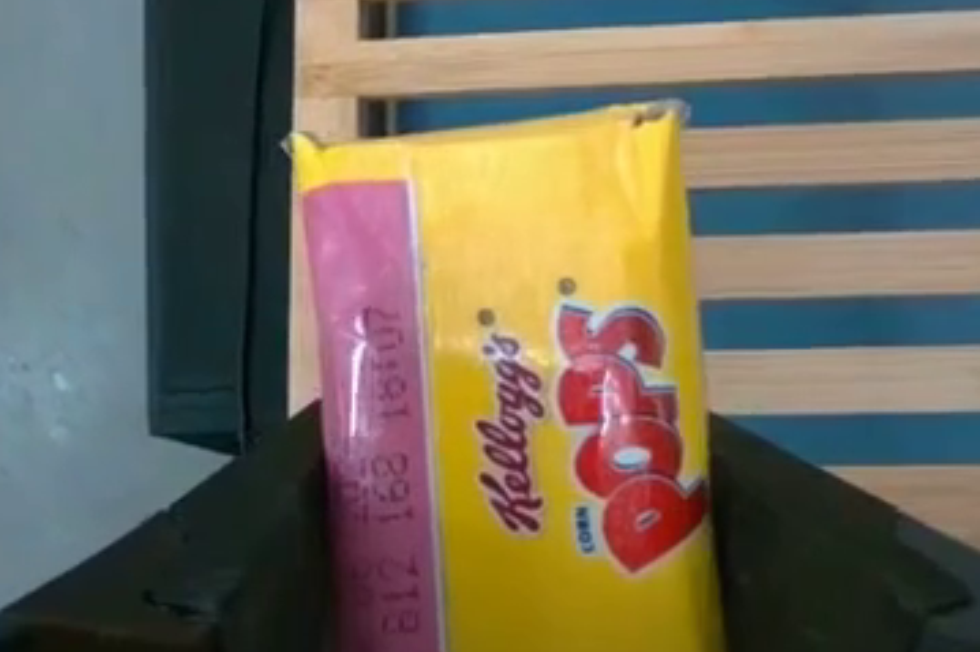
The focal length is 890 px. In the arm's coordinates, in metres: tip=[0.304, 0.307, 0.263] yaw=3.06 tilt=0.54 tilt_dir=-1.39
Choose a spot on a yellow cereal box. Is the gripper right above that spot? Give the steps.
Yellow cereal box: pixel (530, 650)
Spot straight below the gripper: (506, 435)
Error right in the picture ≈ 0.004 m
Error up in the picture ≈ -0.021 m
Picture right, in the arm's axes = (cos(yaw), sin(yaw)) = (cos(3.06), sin(3.06)) = (-0.997, 0.082)
Picture up, in the arm's axes = (-sin(yaw), cos(yaw)) = (-0.082, -0.997)
Move = error right × picture right + error up × picture up = 0.004 × (-0.997, 0.082) + (-0.021) × (-0.082, -0.997) = (-0.002, 0.021) m
New position = tip + move = (0.304, 0.307) + (-0.002, 0.021) = (0.302, 0.328) m
Distance to move = √((-0.002)² + 0.021²) = 0.021 m
Lined up (within 0.02 m)? 0.021 ≥ 0.02, so no
